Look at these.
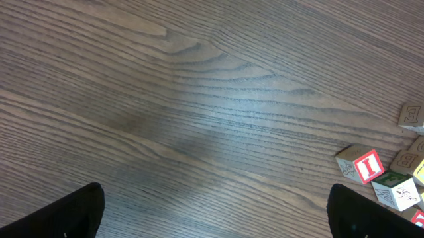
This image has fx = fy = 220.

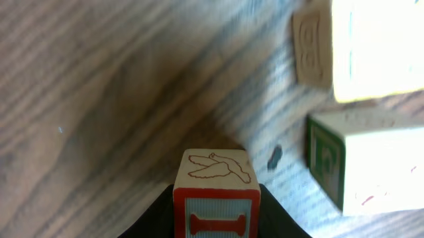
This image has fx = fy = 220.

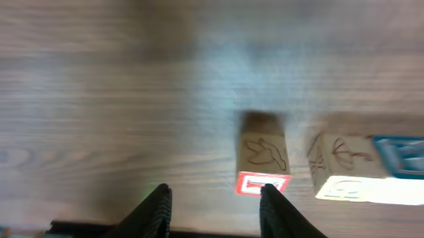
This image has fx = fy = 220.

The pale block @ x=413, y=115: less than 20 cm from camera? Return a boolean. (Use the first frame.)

False

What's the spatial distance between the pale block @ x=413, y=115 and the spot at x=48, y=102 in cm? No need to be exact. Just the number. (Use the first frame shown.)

42

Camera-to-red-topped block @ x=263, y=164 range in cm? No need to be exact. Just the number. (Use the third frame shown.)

12

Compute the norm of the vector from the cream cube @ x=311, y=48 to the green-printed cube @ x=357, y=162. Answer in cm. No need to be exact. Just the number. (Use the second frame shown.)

4

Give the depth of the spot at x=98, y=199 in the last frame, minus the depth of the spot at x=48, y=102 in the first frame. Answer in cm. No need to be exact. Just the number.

5

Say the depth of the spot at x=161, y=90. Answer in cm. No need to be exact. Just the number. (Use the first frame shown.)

24

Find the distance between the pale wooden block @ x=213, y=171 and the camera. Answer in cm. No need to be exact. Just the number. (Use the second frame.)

8

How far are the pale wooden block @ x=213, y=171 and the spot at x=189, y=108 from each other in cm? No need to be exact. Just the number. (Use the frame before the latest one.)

3

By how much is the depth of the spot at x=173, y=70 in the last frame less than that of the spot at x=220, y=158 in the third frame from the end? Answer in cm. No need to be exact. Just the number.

14

